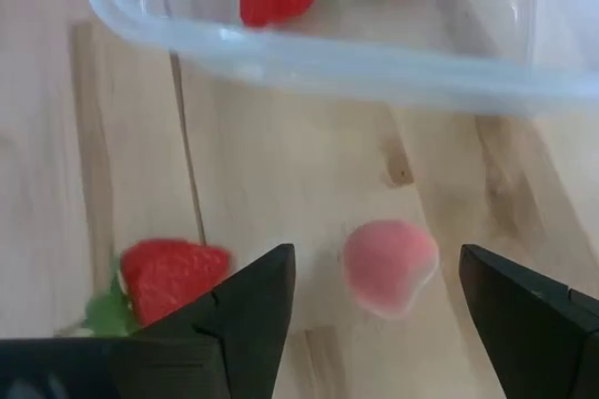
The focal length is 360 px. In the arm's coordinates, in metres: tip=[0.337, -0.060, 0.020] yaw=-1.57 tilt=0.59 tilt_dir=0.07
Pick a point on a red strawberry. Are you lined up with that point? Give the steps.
Red strawberry: pixel (172, 276)
Going straight down, the gripper lands at: (384, 265)
Offset right in the picture ~ -0.069 m
Offset up in the picture ~ -0.006 m
Picture right, in the arm's axes = (cos(yaw), sin(yaw)) = (cos(-1.57), sin(-1.57)) = (0.001, -1.000)
Picture up, in the arm's axes = (-sin(yaw), cos(yaw)) = (1.000, 0.001)
Move = offset right * picture right + offset up * picture up = -0.069 * (0.001, -1.000) + (-0.006) * (1.000, 0.001) = (-0.006, 0.069) m
Target = tip + move = (0.337, -0.060) + (-0.006, 0.069) = (0.331, 0.009) m
Distance to move = sqrt((-0.006)**2 + 0.069**2) = 0.069 m
Lined up (within 0.02 m)? 0.069 >= 0.02, so no
